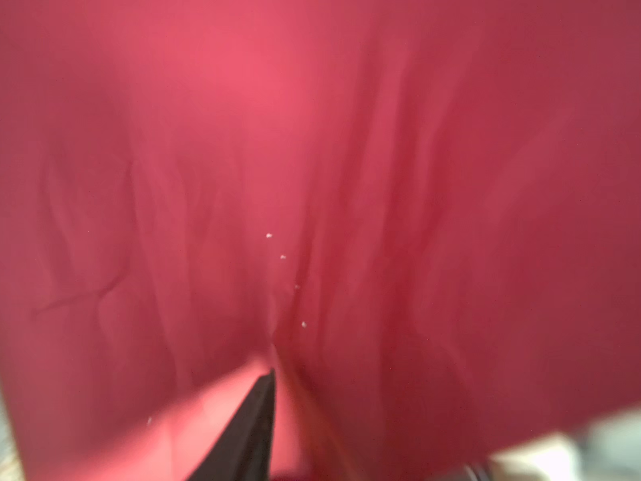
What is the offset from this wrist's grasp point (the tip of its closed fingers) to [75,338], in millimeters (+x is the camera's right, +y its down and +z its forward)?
(-87, -17, 2)

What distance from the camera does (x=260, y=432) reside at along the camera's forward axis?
77 mm

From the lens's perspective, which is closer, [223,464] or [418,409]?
[223,464]

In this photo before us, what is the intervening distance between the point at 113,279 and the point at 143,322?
19 millimetres

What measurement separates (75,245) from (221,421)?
0.09 metres

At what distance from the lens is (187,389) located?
0.11 meters

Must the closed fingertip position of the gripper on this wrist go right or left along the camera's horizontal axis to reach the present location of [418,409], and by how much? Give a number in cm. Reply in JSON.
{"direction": "right", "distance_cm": 3.5}

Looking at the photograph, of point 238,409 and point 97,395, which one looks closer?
point 238,409

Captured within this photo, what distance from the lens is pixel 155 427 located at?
0.357 feet

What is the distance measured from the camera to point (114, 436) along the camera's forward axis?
103mm

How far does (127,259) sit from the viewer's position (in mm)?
105

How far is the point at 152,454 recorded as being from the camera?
0.361ft

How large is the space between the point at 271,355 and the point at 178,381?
3.7 cm

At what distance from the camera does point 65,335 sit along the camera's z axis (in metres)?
0.10

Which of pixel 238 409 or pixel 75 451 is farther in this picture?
pixel 75 451

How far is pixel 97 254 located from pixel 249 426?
8.4 cm

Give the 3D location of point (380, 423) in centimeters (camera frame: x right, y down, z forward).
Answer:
(2.3, 6.6, 10.5)

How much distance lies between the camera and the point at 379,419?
106mm

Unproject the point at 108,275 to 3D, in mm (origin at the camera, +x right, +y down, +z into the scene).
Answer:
(-81, 12, 103)

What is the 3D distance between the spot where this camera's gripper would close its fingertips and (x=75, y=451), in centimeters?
9.1

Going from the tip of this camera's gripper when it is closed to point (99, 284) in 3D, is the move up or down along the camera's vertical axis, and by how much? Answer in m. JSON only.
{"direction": "up", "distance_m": 0.034}

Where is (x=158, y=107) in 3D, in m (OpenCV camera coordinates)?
(-0.065, -0.050, 0.108)

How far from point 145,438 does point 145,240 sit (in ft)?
0.24

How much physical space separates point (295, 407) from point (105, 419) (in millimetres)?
70

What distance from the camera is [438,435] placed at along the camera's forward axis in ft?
0.31
